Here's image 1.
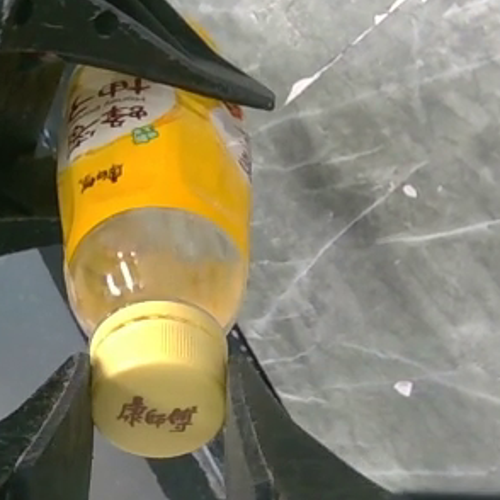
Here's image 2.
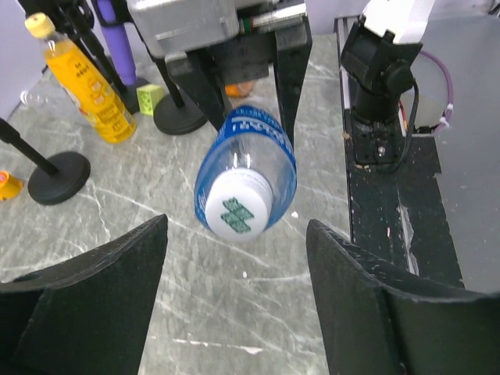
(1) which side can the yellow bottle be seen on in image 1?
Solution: left
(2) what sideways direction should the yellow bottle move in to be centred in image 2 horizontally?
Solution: right
